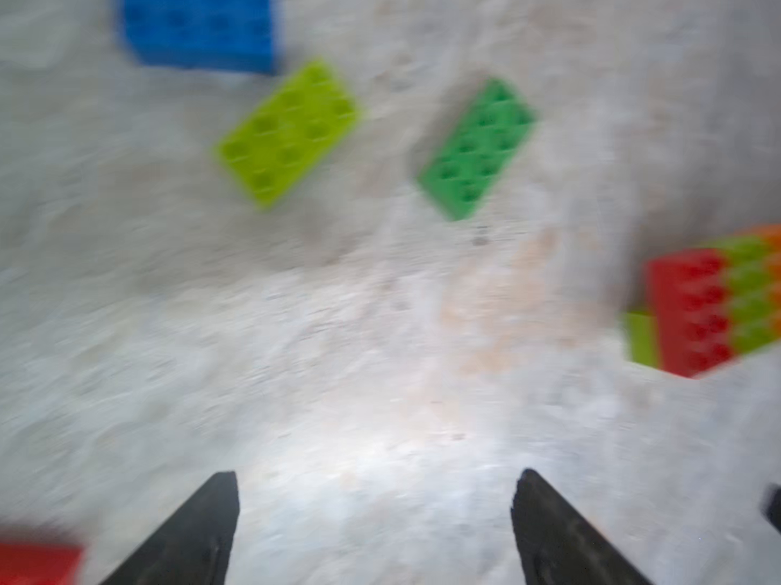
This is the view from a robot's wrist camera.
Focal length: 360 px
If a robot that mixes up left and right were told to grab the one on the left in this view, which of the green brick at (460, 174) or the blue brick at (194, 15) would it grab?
the green brick
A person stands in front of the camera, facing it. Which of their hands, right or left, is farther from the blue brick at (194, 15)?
left
